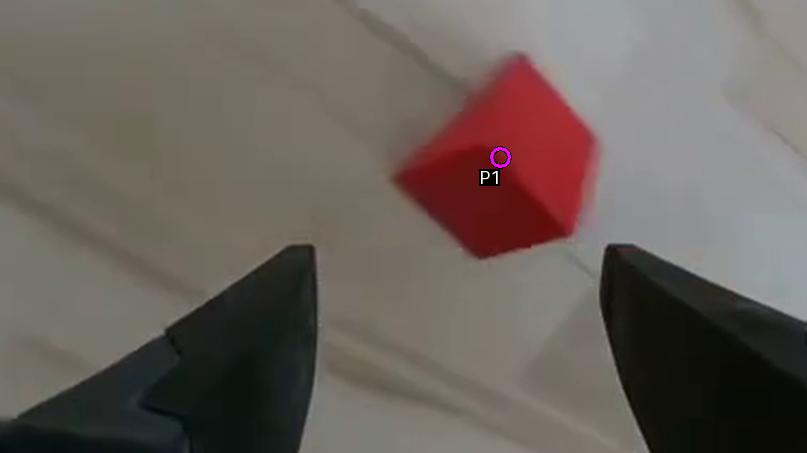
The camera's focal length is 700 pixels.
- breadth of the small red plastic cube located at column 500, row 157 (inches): 1.5
